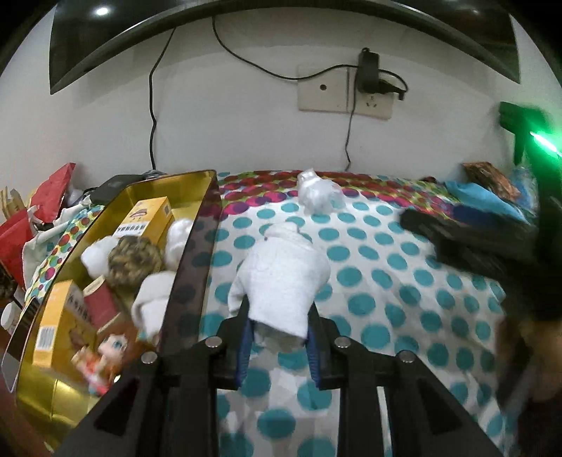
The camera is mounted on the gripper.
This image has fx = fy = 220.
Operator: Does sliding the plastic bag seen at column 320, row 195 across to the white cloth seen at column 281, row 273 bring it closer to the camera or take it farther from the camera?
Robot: closer
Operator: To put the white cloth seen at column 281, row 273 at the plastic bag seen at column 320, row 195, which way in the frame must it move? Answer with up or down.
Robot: up
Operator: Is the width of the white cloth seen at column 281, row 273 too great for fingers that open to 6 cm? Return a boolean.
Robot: False
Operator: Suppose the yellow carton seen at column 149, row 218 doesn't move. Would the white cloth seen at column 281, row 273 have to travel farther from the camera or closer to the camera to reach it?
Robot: farther
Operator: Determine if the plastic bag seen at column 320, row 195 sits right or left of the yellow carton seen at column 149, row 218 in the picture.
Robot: right
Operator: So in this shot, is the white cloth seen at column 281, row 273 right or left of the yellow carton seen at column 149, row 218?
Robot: right
